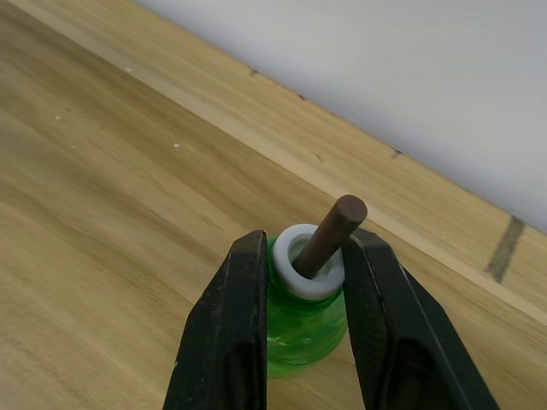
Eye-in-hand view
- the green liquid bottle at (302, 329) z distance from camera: 9.5 centimeters
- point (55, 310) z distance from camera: 11.6 centimeters
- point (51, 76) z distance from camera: 17.1 centimeters
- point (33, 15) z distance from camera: 19.0 centimeters
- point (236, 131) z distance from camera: 17.4 centimeters
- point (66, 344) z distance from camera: 11.2 centimeters
